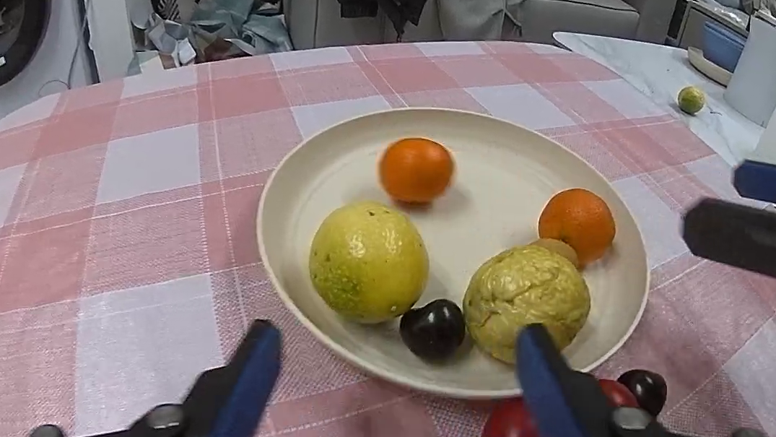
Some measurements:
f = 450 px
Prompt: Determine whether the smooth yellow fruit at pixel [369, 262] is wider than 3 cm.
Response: yes

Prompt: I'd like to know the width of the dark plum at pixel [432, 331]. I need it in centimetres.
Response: ~2.5 cm

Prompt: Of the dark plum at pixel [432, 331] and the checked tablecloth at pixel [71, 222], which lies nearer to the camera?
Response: the dark plum

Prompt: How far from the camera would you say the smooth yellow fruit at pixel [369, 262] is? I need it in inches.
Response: ~6.3 in

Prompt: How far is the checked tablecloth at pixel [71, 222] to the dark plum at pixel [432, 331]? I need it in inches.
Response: ~8.5 in

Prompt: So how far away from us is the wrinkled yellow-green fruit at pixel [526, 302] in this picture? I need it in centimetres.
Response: ~14.9 cm

